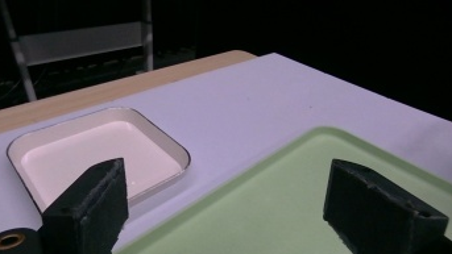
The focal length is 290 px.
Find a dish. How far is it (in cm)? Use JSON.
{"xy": [98, 152], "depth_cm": 32.9}
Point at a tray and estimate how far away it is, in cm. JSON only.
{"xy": [291, 229], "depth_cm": 26.2}
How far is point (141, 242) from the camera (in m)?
0.23
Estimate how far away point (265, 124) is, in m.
0.41
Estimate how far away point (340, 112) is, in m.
0.45
